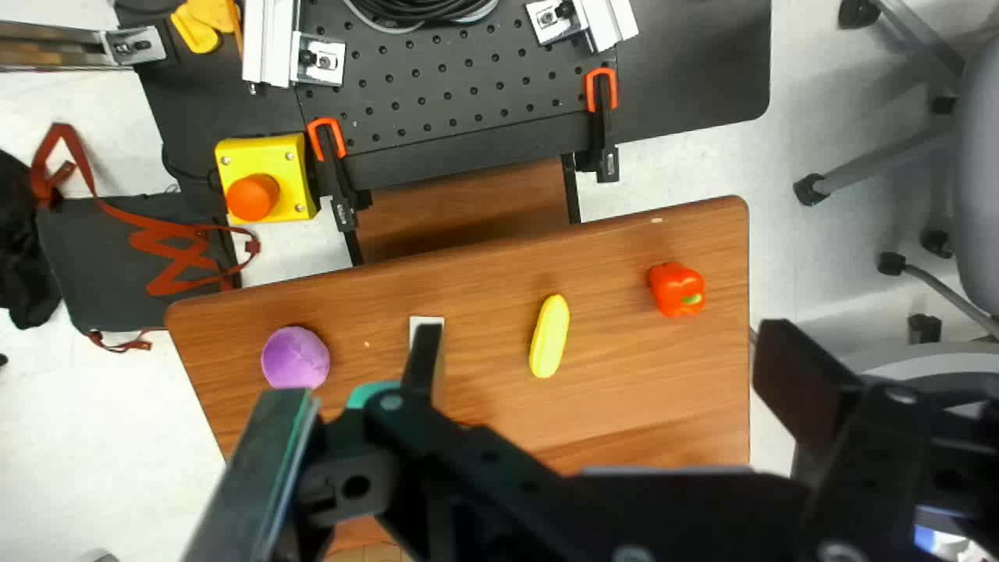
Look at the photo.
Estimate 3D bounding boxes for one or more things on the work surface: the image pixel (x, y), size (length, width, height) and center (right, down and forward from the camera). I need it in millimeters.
red bell pepper: [678, 290], [42, 41, 53], [176, 5, 579] mm

